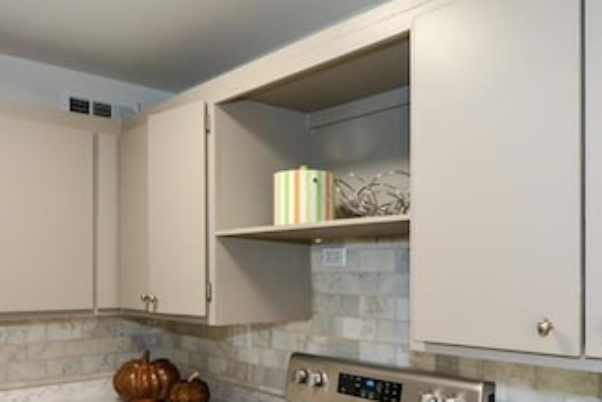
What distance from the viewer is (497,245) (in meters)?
1.25

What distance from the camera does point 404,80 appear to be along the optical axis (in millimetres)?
1853

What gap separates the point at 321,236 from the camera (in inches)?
76.2

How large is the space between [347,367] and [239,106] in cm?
98

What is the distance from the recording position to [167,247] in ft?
7.18

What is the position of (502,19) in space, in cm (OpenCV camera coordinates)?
(43, -38, 129)

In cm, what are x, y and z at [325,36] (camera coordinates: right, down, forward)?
(7, -45, 167)

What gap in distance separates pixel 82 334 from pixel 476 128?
2.06 metres

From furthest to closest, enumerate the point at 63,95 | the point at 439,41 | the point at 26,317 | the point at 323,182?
the point at 63,95
the point at 26,317
the point at 323,182
the point at 439,41

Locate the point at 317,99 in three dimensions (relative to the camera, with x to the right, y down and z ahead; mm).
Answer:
(56, -347, 2060)

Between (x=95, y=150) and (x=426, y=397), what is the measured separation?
167 cm

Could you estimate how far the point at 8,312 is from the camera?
217 cm

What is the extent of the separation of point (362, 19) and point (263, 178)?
741 millimetres

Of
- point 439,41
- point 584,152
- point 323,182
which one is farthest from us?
point 323,182

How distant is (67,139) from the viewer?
240cm

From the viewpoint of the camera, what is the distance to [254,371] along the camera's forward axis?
240cm

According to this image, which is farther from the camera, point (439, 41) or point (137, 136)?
point (137, 136)

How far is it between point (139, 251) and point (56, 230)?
34cm

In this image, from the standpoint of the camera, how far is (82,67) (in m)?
2.64

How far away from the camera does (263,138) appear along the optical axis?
2.15 m

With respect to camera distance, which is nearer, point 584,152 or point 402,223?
point 584,152

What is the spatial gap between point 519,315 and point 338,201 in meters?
0.91

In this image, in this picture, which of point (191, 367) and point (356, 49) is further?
point (191, 367)
